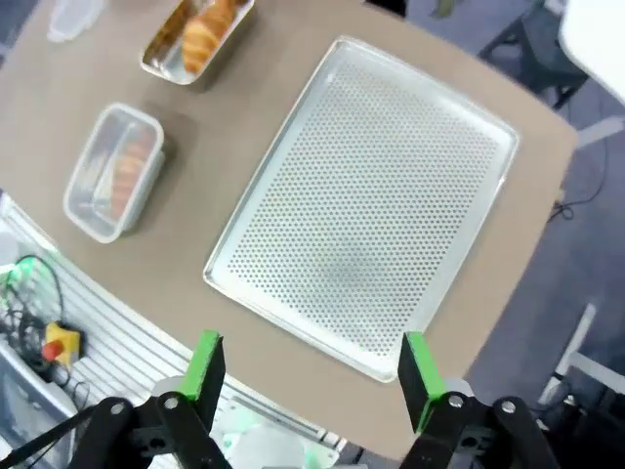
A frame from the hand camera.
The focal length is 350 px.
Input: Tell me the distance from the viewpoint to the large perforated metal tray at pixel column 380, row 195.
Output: About 47 centimeters
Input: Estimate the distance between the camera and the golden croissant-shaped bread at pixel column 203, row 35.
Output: About 45 centimeters
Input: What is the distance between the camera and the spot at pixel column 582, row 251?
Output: About 125 centimeters
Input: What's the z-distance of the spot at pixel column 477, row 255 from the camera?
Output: About 46 centimeters
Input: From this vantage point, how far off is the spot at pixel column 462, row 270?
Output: About 46 centimeters
